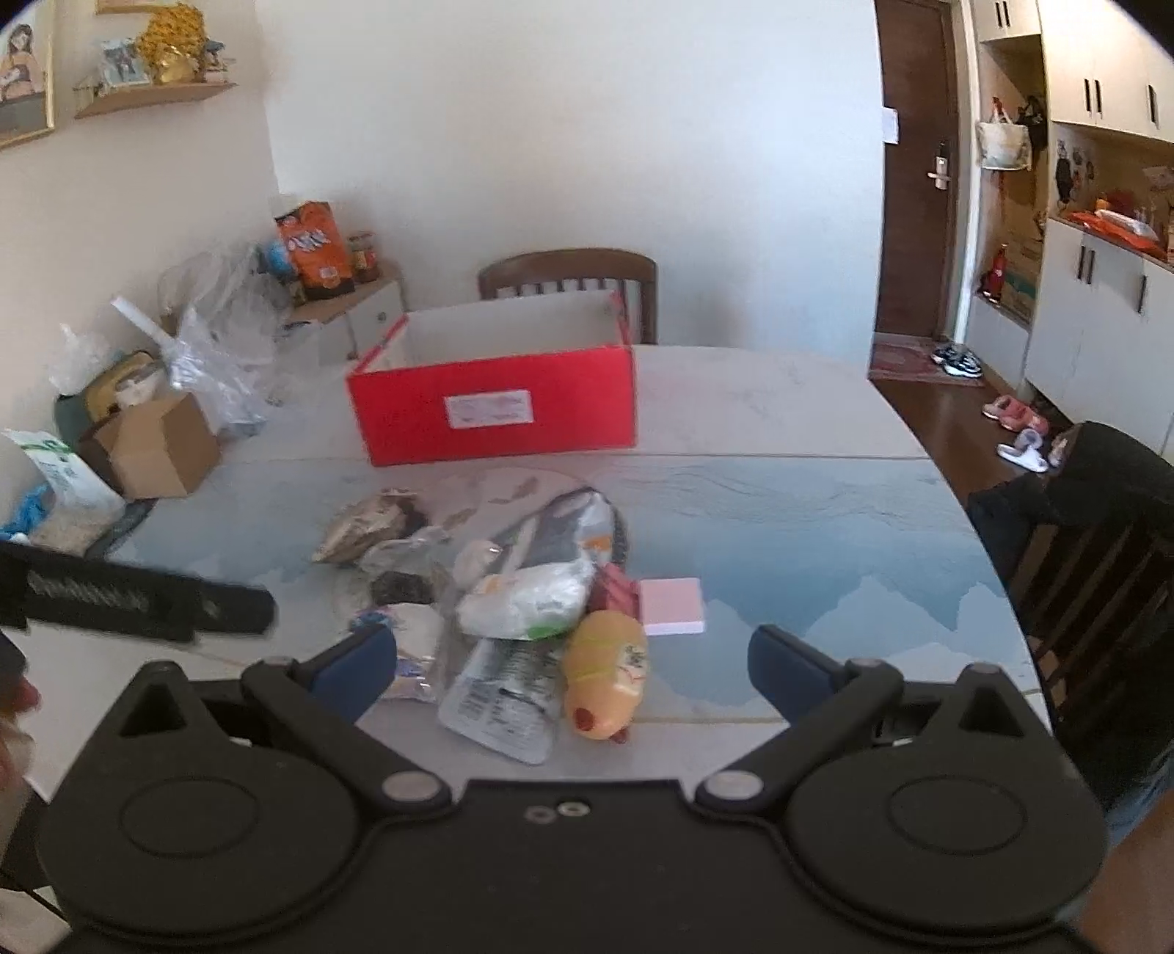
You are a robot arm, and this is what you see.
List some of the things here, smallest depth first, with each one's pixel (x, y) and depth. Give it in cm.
1. white plastic food package: [507, 698], 30.7 cm
2. white plastic food package: [546, 601], 30.9 cm
3. pink sticky note pad: [672, 606], 36.1 cm
4. red cardboard box: [555, 373], 49.9 cm
5. brown cardboard box: [163, 447], 52.8 cm
6. clear plastic bag: [225, 351], 62.0 cm
7. orange snack bag: [315, 244], 115.5 cm
8. brown wooden chair: [565, 270], 130.5 cm
9. pink shoe: [1026, 418], 180.6 cm
10. pink shoe: [1005, 404], 195.2 cm

